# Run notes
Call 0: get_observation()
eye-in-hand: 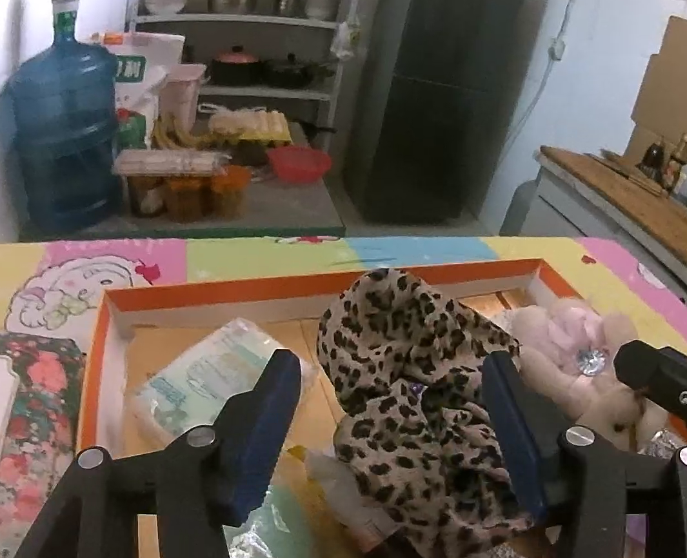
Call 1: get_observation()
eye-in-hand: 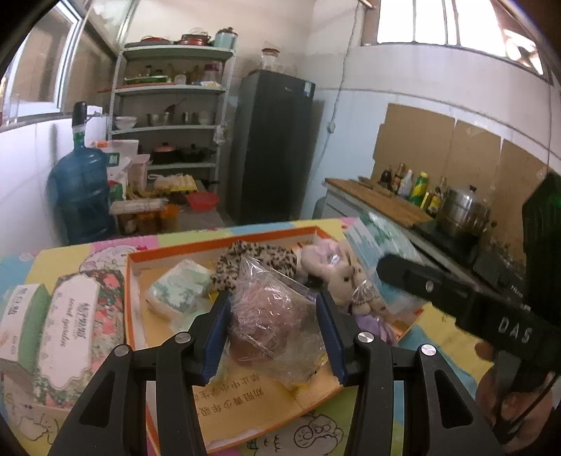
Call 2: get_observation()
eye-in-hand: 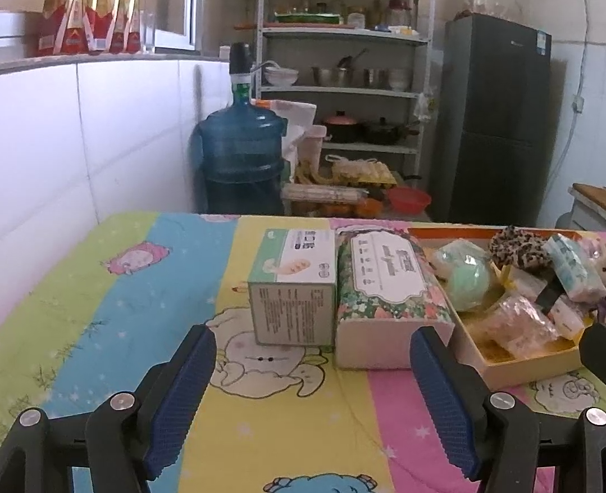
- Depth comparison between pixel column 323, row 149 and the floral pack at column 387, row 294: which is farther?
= pixel column 323, row 149
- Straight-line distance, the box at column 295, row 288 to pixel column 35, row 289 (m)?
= 0.334
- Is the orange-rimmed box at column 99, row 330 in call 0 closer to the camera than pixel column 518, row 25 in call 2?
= Yes
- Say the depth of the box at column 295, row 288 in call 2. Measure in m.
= 0.253
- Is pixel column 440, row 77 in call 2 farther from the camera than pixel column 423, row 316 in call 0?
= Yes
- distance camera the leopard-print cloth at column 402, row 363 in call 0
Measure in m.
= 0.141
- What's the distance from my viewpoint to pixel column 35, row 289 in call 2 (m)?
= 0.331
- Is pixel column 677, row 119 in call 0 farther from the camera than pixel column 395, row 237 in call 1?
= Yes
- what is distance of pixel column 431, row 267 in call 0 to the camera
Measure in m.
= 0.249
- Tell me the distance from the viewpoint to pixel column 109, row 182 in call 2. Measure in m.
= 0.549
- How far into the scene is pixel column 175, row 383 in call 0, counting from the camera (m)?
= 0.159
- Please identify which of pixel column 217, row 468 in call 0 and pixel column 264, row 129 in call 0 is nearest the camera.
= pixel column 217, row 468 in call 0
